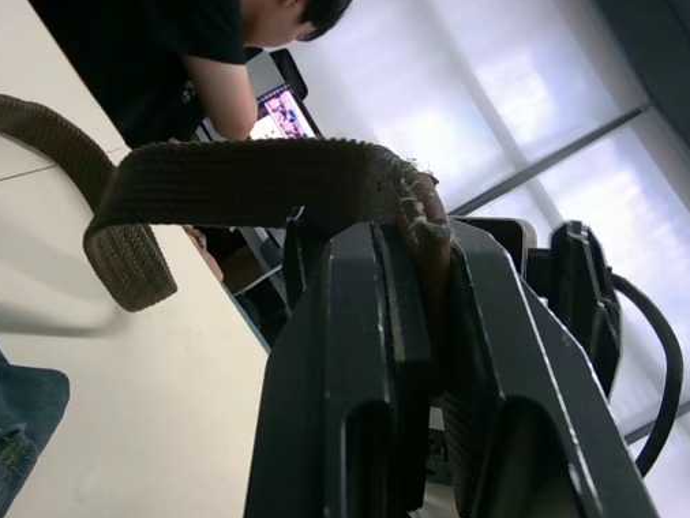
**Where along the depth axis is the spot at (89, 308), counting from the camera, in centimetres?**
The depth is 34 centimetres.

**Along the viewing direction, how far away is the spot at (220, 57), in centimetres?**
Its depth is about 88 centimetres.

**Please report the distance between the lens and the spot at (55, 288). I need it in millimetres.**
I'd say 320 millimetres.

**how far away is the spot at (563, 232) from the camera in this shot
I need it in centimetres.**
Approximately 18 centimetres.

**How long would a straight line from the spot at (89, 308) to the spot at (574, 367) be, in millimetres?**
Roughly 336 millimetres.

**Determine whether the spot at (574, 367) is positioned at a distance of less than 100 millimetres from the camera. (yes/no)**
yes

